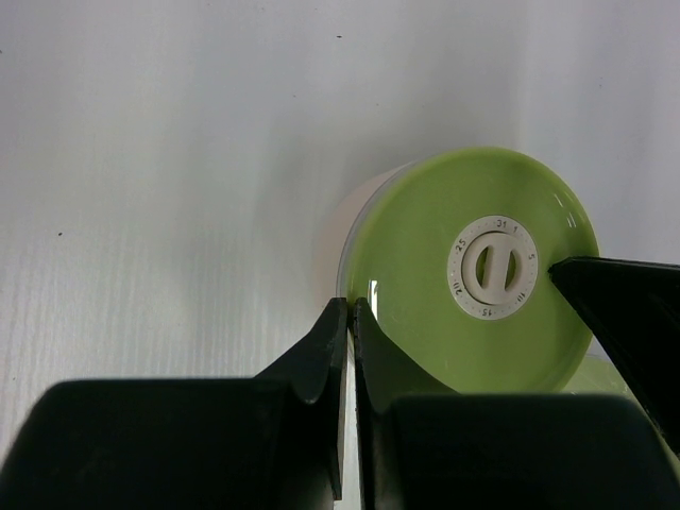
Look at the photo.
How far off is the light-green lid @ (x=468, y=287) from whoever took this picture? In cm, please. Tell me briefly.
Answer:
About 16.5 cm from the camera.
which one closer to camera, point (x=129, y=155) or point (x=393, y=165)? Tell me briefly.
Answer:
Point (x=129, y=155), I think.
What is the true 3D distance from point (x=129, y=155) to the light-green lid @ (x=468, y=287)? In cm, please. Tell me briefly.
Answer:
Best guess: 16.0 cm.
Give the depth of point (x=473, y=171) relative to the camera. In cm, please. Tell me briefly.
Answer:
Depth: 15.8 cm.
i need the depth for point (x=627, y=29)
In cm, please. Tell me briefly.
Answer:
Around 25.9 cm.
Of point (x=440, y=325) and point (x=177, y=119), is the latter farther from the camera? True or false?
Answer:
true
